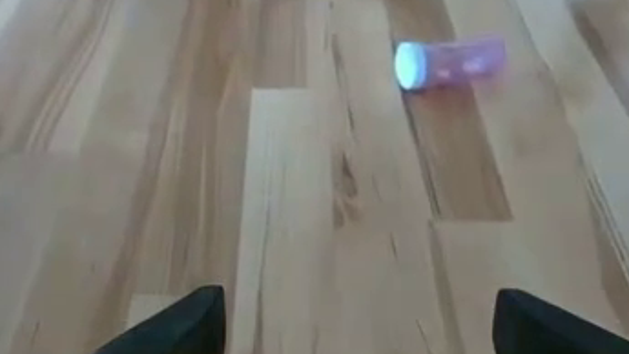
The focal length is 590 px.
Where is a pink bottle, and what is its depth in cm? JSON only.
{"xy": [433, 64], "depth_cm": 34.0}
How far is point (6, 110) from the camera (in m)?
0.327
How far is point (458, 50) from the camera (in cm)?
34.5
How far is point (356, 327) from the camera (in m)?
0.245
